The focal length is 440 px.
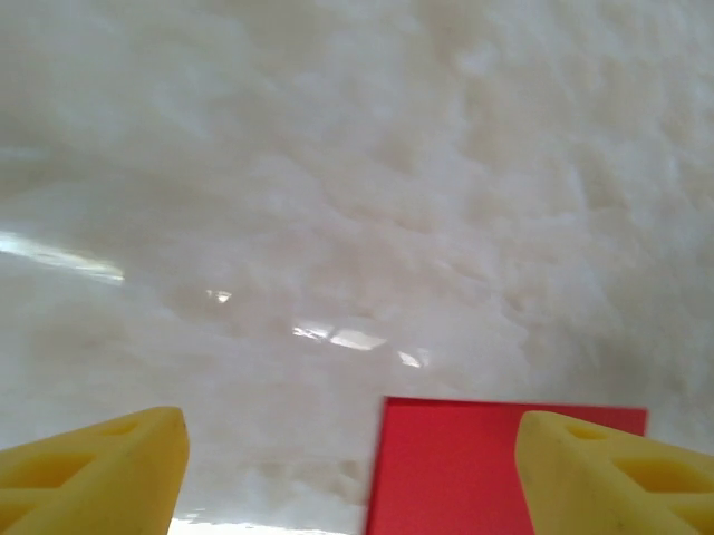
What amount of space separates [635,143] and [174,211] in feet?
0.854

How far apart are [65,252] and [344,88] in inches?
4.94

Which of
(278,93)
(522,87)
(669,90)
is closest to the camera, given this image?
(278,93)

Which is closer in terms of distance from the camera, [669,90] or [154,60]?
[154,60]

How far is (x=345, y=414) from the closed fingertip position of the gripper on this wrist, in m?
0.105

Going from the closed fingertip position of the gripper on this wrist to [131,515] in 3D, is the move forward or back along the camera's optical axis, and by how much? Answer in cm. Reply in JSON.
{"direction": "back", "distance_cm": 2.1}

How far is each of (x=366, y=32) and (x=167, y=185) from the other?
4.23 inches

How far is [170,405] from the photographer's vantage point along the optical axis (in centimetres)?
16.7

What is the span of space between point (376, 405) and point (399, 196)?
96 mm

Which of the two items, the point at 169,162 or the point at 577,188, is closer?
the point at 169,162

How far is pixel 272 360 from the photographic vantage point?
18.1 cm

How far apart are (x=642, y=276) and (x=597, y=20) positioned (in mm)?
152

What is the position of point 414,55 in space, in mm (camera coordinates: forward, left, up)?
(200, -30, 99)

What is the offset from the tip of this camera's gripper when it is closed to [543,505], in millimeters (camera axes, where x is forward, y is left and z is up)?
(-11, -36, -11)

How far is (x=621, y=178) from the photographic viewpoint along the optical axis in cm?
25.6

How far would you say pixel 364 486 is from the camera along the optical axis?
20.0 centimetres

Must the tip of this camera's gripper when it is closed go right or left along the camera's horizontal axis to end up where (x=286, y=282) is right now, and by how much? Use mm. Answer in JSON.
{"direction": "left", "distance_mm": 27}

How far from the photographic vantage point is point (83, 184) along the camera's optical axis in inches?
6.00

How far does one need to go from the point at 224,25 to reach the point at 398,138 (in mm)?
84

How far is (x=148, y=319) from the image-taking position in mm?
163

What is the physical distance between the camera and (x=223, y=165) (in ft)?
0.558

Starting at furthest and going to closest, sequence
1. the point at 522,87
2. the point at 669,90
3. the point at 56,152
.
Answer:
1. the point at 669,90
2. the point at 522,87
3. the point at 56,152

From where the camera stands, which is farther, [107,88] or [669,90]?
[669,90]

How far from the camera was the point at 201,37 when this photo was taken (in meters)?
0.165

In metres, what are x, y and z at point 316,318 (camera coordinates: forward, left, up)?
(0.188, 0.014, -0.020)

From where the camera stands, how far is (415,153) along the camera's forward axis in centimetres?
20.2

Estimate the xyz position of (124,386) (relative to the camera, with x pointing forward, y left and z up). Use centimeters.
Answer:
(16.0, 8.3, -4.2)
